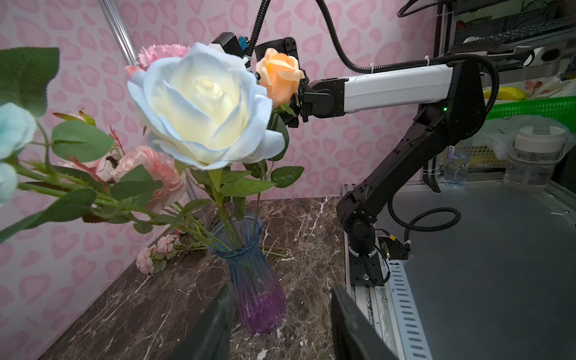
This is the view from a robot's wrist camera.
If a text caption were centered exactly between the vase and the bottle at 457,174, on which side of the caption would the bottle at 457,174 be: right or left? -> right
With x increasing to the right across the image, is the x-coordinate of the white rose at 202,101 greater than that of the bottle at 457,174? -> no
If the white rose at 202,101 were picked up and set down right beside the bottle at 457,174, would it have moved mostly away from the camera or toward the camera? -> away from the camera
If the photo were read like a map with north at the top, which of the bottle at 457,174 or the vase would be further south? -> the vase
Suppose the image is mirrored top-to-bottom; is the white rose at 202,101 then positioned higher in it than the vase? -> no
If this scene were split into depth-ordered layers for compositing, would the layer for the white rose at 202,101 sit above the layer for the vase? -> yes
